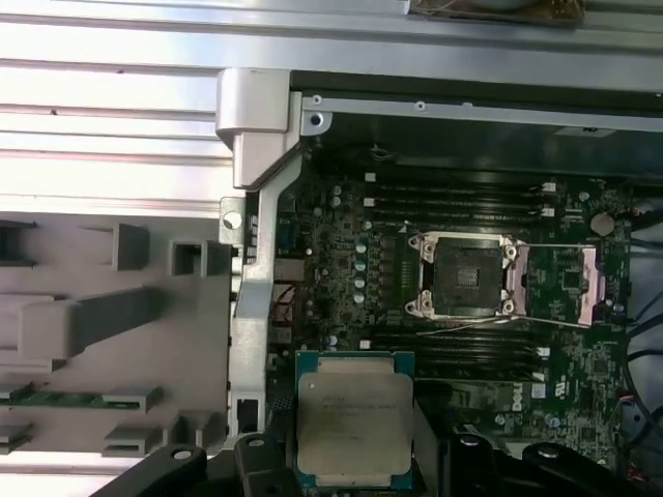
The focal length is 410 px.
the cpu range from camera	15.2 centimeters
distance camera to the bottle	not in frame
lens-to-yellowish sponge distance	not in the image
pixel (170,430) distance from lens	32.5 centimeters
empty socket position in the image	(464,275)
